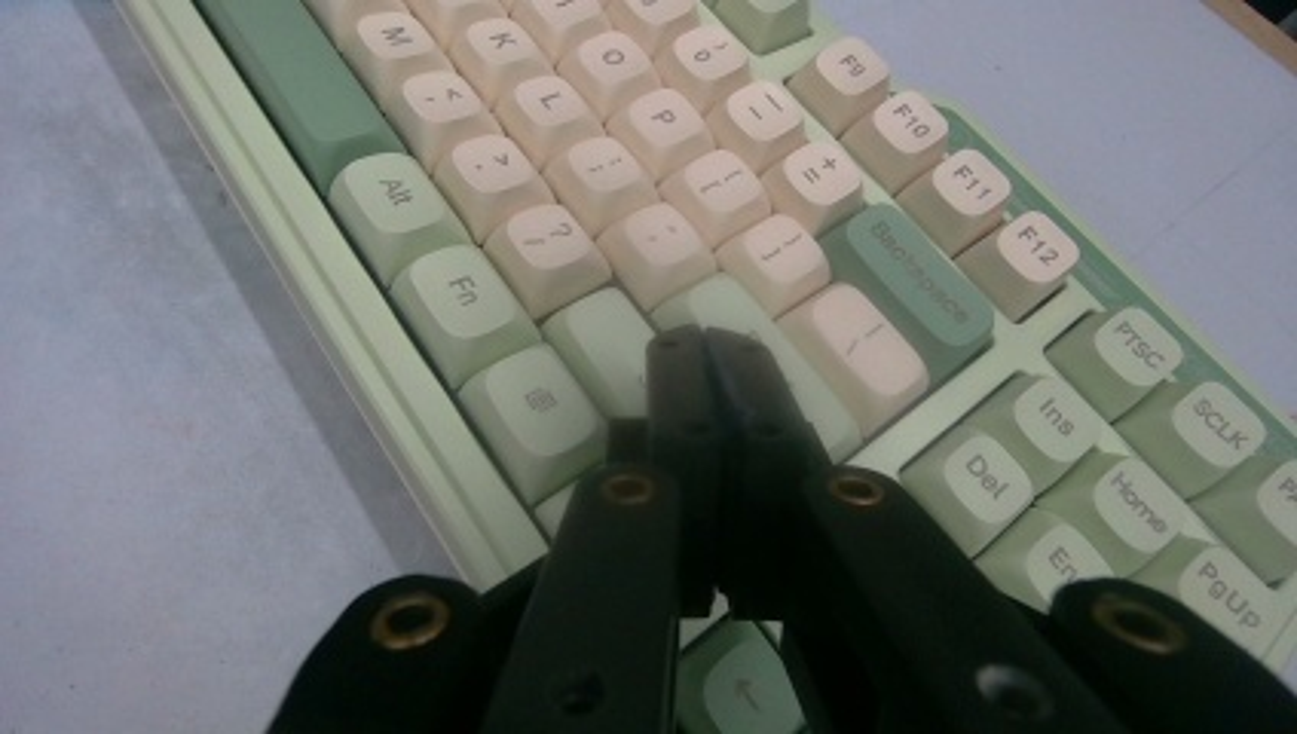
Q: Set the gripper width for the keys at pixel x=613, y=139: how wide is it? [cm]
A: It measures about 1.5 cm.
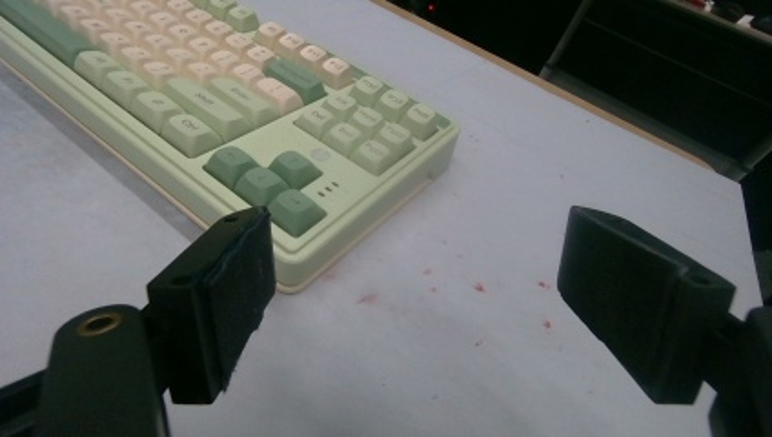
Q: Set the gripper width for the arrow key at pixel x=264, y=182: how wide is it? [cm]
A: It measures about 1.6 cm.
